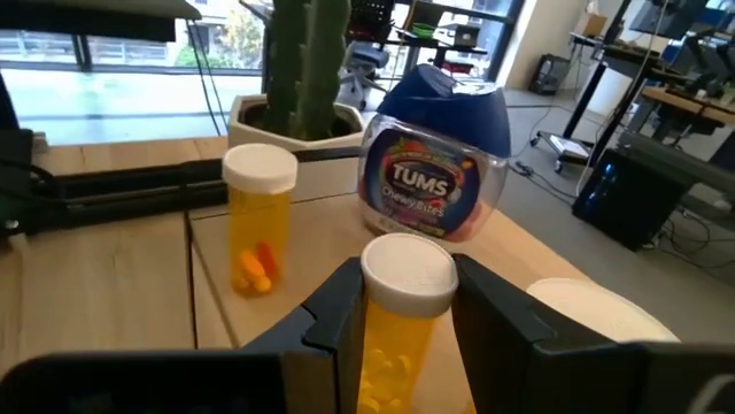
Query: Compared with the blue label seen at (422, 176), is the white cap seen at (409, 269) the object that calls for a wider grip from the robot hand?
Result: no
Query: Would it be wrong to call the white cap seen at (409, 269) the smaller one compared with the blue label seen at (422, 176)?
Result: no
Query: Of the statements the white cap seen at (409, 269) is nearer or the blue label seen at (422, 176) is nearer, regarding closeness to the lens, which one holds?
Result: the white cap is nearer
